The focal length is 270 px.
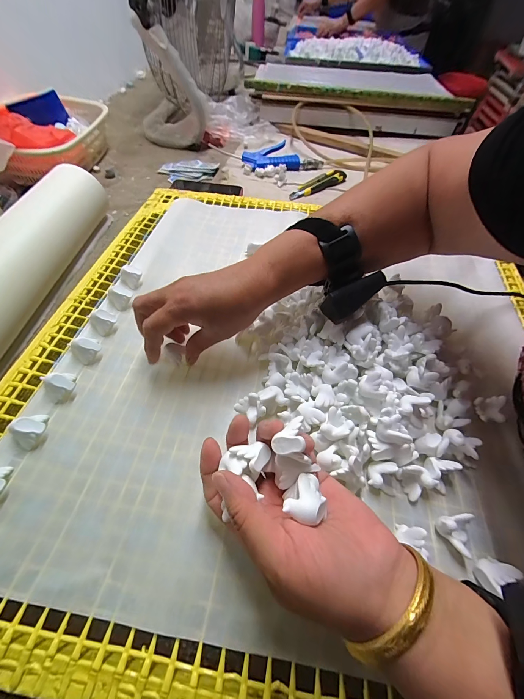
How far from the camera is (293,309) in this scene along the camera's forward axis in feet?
1.183

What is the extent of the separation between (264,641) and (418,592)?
113 millimetres

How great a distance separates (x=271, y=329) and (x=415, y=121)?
912 mm

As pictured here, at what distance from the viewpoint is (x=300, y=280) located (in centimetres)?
27.2

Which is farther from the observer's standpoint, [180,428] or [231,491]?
[180,428]

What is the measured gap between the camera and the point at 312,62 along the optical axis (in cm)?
99.4

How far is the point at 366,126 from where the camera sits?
822 millimetres

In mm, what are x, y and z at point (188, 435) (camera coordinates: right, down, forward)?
(-73, 84, 272)

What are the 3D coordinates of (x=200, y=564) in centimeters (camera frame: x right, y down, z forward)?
(-4.7, 16.3, 21.1)

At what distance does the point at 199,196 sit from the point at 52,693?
23.75 inches

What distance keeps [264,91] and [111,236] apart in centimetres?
65.1

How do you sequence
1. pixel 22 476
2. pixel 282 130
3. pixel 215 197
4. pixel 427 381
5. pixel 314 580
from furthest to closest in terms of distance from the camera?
pixel 282 130, pixel 215 197, pixel 427 381, pixel 22 476, pixel 314 580

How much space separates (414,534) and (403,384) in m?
0.138

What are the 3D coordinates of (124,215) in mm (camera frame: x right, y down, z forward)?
(-284, -277, 562)

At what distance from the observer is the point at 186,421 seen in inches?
11.05

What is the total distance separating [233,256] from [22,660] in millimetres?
439

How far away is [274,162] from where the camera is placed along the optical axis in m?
0.690

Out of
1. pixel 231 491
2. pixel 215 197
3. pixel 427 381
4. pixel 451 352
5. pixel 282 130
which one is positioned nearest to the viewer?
pixel 231 491

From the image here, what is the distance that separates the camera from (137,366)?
0.312 metres

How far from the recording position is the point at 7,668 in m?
0.177

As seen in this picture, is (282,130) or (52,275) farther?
(282,130)

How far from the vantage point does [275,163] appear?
2.260 ft

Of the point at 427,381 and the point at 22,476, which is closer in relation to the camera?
the point at 22,476
